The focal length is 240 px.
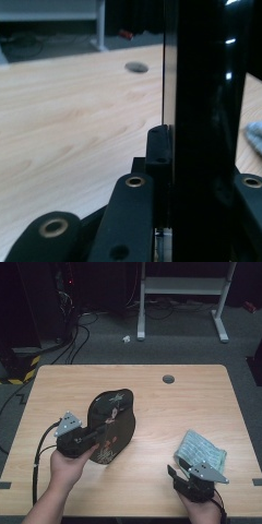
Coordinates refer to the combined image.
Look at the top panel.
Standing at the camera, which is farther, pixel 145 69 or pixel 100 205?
pixel 145 69

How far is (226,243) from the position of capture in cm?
6.5

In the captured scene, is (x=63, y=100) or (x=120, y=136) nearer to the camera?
(x=120, y=136)

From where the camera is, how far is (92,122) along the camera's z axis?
0.35 metres

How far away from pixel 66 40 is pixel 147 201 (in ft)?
7.06

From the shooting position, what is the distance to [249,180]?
0.240 ft

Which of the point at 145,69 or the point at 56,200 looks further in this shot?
the point at 145,69

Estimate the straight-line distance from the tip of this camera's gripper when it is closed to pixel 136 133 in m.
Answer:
0.23

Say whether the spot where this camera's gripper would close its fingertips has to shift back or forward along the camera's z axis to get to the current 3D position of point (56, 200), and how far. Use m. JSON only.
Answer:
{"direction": "forward", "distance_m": 0.142}

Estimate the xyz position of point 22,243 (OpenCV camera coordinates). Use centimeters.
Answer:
(-2.4, 2.5, 5.6)

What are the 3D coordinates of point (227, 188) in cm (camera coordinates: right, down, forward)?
(2.6, 1.5, 6.1)

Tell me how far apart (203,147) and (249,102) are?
453mm

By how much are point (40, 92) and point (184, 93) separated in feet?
1.22

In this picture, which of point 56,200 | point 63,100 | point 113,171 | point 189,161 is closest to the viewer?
point 189,161

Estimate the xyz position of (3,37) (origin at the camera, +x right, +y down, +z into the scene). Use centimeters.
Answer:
(-94.3, -69.9, 187.5)

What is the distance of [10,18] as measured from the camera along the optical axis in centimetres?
158.3

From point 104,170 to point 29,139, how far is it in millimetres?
106

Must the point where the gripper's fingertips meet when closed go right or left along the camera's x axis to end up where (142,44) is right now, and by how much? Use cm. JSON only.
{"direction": "right", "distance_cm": 8.7}

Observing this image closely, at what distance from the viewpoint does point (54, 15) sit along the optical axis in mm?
1687

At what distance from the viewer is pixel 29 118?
341 millimetres

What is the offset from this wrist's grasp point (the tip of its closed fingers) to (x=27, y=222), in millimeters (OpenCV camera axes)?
(-118, 78, 122)

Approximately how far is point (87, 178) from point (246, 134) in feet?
0.81

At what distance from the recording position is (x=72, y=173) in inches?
11.05

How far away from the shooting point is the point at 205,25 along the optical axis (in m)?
0.05

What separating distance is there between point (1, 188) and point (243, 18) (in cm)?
27.3

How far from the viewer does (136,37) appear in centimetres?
225.2

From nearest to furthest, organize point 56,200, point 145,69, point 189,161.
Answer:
point 189,161 < point 56,200 < point 145,69
